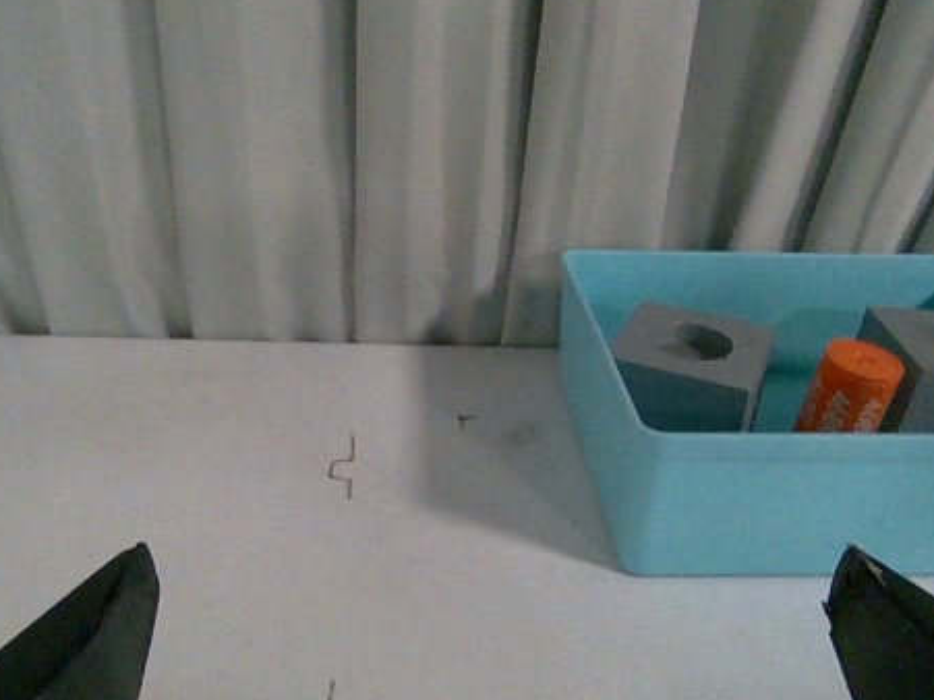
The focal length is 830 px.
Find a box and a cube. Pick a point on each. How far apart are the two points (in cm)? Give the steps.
Box: pixel (707, 520), depth ~ 43.1 cm
Cube: pixel (694, 365), depth ~ 49.2 cm
Gap in the image plane ~ 8.4 cm
Depth gap = 49.2 - 43.1 = 6.1 cm
Distance = sqrt(gap in the image plane**2 + depth gap**2) = sqrt(8.4**2 + 6.1**2) = 10.4 cm
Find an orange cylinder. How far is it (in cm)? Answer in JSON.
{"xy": [860, 375], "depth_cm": 46.9}
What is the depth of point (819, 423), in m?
0.498
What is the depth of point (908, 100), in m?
0.560
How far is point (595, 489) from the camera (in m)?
0.516
